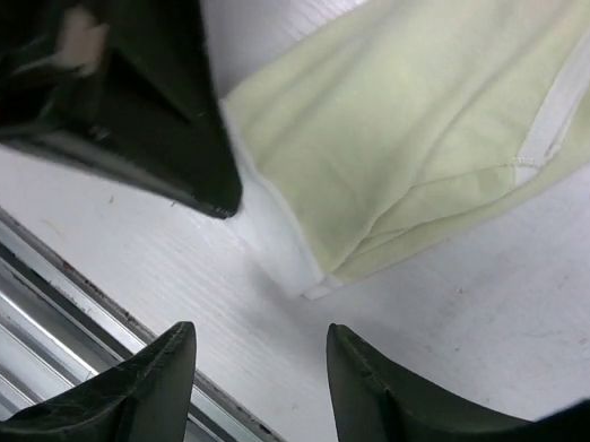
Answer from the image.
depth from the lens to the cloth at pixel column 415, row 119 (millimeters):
162
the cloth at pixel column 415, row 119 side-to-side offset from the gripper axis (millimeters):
59 to the right
